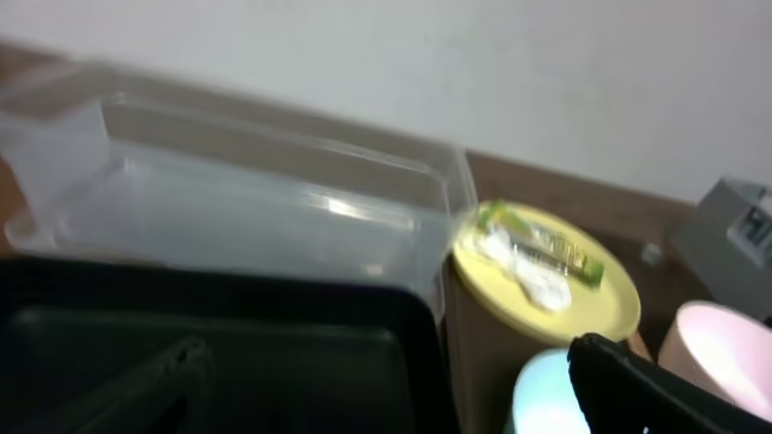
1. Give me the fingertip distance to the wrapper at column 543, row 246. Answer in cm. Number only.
35.6
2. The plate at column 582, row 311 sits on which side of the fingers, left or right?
right
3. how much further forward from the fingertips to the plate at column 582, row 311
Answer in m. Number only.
0.211
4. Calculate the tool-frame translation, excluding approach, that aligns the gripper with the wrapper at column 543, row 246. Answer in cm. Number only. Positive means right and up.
(16.3, -13.6)
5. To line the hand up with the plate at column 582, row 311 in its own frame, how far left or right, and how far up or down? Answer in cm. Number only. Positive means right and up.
(17.6, -16.1)
